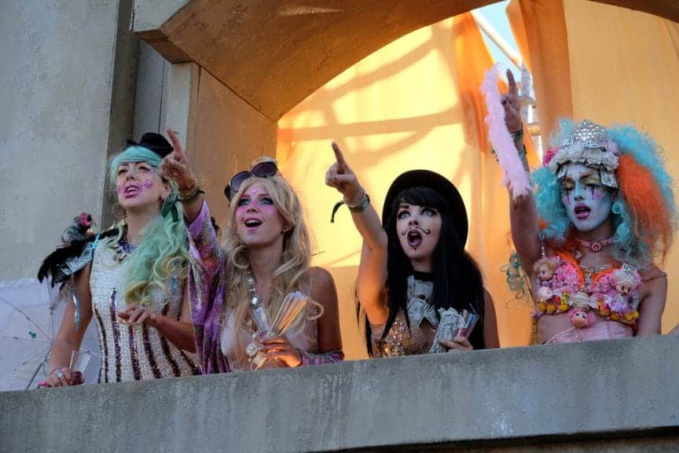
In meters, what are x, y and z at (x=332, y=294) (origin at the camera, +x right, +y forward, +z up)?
(-0.02, 8.70, -0.24)

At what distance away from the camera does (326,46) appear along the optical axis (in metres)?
11.1

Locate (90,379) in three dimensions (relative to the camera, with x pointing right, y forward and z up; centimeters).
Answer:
(-98, 954, -60)

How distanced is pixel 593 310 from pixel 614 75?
126 inches

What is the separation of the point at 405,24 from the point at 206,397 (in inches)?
170

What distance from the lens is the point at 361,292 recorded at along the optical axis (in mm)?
8807

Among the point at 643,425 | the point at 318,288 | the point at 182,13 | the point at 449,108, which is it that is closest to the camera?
the point at 643,425

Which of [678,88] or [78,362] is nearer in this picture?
[78,362]

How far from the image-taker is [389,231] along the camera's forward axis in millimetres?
9137

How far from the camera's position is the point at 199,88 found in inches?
413

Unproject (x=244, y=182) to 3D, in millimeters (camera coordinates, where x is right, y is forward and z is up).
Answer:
(-345, 8778, 157)

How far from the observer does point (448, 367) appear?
6666 mm

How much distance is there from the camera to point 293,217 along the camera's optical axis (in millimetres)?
8741

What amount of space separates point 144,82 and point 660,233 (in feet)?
10.8

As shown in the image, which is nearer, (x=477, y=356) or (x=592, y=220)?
(x=477, y=356)

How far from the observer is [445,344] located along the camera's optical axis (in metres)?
7.67

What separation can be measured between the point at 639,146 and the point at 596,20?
2697 millimetres

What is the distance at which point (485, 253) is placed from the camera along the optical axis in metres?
11.6

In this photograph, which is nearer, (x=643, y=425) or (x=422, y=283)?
(x=643, y=425)

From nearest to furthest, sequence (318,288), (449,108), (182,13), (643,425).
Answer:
(643,425) < (318,288) < (182,13) < (449,108)

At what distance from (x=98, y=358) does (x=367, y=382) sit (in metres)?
2.95

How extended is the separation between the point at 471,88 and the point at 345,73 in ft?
2.28

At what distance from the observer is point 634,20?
11.5m
